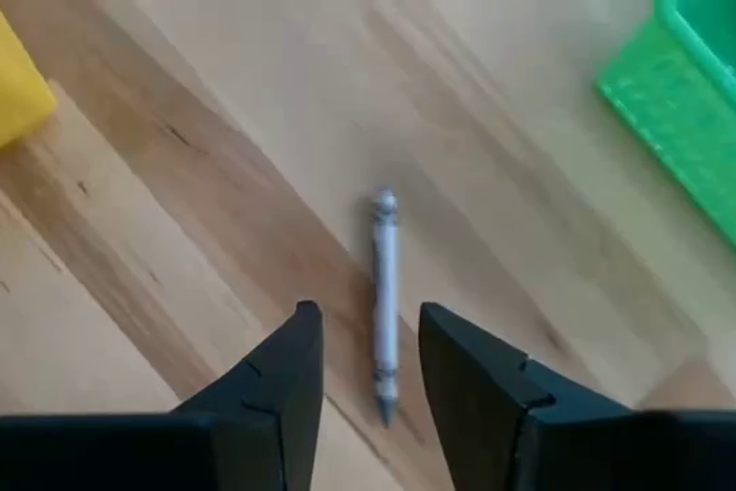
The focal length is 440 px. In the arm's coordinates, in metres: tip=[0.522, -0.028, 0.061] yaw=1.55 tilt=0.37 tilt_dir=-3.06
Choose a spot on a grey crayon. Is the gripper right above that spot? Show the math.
Grey crayon: pixel (383, 303)
Going straight down, the gripper lands at: (369, 293)
Error right in the picture ≈ 0.005 m
Error up in the picture ≈ -0.003 m
Picture right, in the arm's axes = (cos(yaw), sin(yaw)) = (cos(1.55), sin(1.55)) = (0.021, 1.000)
Picture up, in the arm's axes = (-sin(yaw), cos(yaw)) = (-1.000, 0.021)
Move = error right × picture right + error up × picture up = 0.005 × (0.021, 1.000) + (-0.003) × (-1.000, 0.021) = (0.003, 0.005) m
New position = tip + move = (0.522, -0.028) + (0.003, 0.005) = (0.525, -0.023) m
Distance to move = √(0.003² + 0.005²) = 0.006 m
Lined up (within 0.02 m)? 0.006 < 0.02, so yes
